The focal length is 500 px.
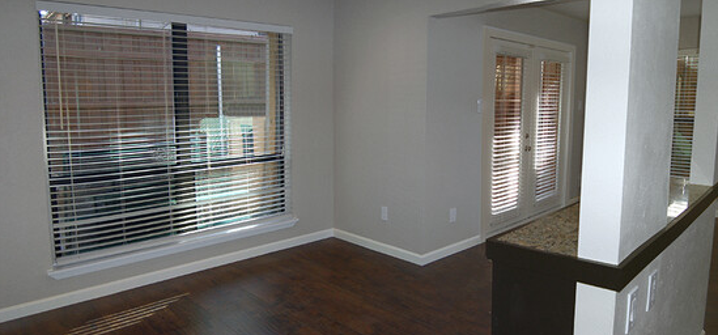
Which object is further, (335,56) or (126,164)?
(335,56)

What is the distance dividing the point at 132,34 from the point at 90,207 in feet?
4.09

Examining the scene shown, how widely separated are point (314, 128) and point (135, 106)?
1625 millimetres

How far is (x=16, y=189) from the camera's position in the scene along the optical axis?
126 inches

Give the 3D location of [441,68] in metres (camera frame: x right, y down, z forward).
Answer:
(0.69, -0.82, 4.16)

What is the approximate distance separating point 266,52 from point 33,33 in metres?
1.70

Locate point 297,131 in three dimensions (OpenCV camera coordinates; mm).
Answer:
(-561, -328, 4595)

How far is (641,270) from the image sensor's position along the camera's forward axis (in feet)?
4.94

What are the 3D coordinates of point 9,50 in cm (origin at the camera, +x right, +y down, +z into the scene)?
(-212, -71, 309)

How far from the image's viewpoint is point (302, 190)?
186 inches

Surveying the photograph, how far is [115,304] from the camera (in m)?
3.44

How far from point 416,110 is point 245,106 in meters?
1.44

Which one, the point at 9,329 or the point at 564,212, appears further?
the point at 9,329

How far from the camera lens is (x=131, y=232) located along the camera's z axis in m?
3.71

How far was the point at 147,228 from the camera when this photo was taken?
12.5 feet

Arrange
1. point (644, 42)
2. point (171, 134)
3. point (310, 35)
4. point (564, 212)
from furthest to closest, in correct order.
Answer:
point (310, 35)
point (171, 134)
point (564, 212)
point (644, 42)

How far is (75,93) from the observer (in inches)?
133

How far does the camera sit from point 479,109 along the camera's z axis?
15.1 feet

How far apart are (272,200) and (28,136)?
1.94m

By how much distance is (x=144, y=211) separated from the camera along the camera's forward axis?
374cm

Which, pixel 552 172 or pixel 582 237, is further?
pixel 552 172

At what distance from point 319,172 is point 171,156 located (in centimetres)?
146

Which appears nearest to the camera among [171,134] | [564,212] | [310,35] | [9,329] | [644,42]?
[644,42]
